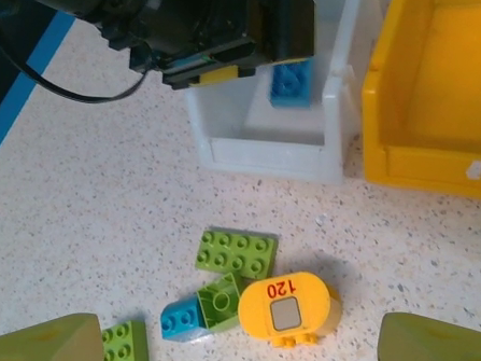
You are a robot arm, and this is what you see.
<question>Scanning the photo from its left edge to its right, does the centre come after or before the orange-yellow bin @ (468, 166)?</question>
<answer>before</answer>
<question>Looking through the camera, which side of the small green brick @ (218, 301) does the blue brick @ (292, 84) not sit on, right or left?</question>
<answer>left</answer>
